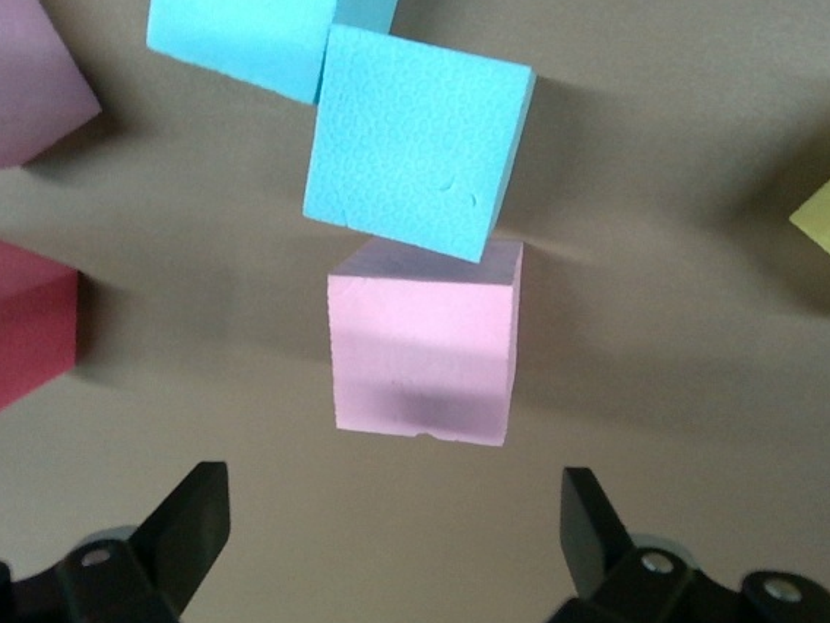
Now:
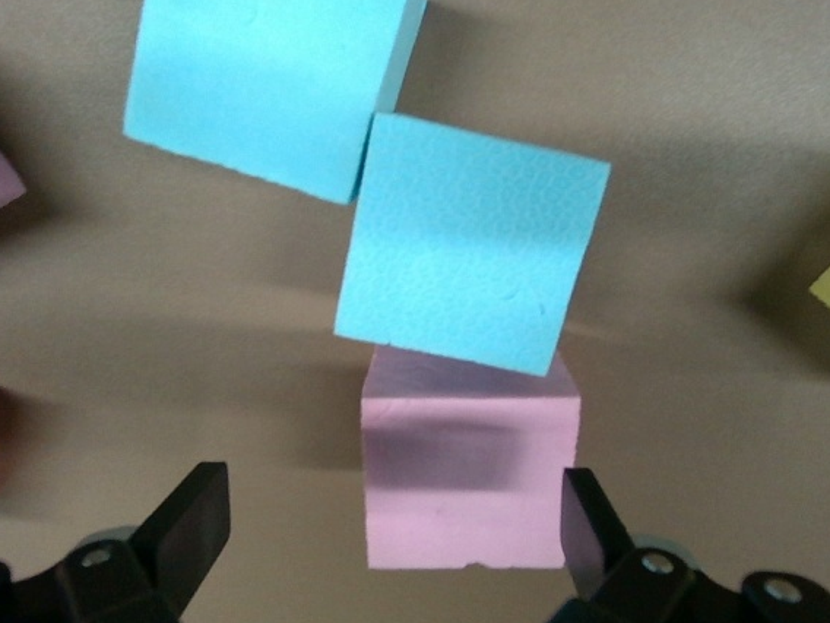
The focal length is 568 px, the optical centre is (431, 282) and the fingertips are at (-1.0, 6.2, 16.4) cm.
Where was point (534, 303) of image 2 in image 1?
[466, 194]
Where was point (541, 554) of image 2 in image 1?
[482, 432]
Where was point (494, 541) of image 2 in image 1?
[441, 414]
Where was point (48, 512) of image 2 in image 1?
[118, 380]
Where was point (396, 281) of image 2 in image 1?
[350, 171]
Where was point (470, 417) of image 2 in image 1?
[416, 297]
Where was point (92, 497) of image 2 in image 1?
[149, 370]
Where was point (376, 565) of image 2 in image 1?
[342, 425]
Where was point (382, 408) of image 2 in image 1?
[344, 285]
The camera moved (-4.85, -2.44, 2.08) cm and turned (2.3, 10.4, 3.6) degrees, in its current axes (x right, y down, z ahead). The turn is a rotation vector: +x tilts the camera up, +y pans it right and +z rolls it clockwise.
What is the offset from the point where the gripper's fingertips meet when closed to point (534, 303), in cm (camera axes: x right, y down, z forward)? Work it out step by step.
Match in image 1: (466, 194)
Lens distortion: small
Corrected for the turn = (466, 194) rotated by (-2.3, -10.4, -3.6) degrees = (358, 218)
Disparity in x = 358 - 534 = -176 px
Pixels from centre = 358 - 431 = -73 px
Depth = (focal length × move right - pixels from centre × move ahead) / disparity = (568 × (-4.85) - (-73) × 2.08) / (-176) = (-2754.8 - (-151.84)) / (-176) = -2602.96 / (-176) = 14.8 cm
Right of the camera = (x - centre x) × depth / focal length = (534 - 431) × 14.8 / 568 = 2.7 cm
Down from the camera = (y - centre y) × depth / focal length = (303 - 282) × 14.8 / 568 = 0.5 cm
Offset = (right, down, depth) - fingertips = (2.7, 0.5, 14.8) - (-1.0, 6.2, 16.4) = (3.7, -5.7, -1.6) cm
Would closing now pinch that exact spot? no
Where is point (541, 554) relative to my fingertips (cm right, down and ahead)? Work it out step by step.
Match in image 1: (482, 432)
Lens distortion: small
Corrected for the turn = (482, 432) rotated by (-2.3, -10.4, -3.6) degrees = (389, 456)
Disparity in x = 389 - 541 = -152 px
Pixels from centre = 389 - 431 = -42 px
Depth = (focal length × move right - pixels from centre × move ahead) / disparity = (568 × (-4.85) - (-42) × 2.08) / (-152) = (-2754.8 - (-87.36)) / (-152) = -2667.44 / (-152) = 17.5 cm
Right of the camera = (x - centre x) × depth / focal length = (541 - 431) × 17.5 / 568 = 3.4 cm
Down from the camera = (y - centre y) × depth / focal length = (554 - 282) × 17.5 / 568 = 8.4 cm
Offset = (right, down, depth) - fingertips = (3.4, 8.4, 17.5) - (-1.0, 6.2, 16.4) = (4.4, 2.2, 1.1) cm
Would closing now pinch that exact spot? no
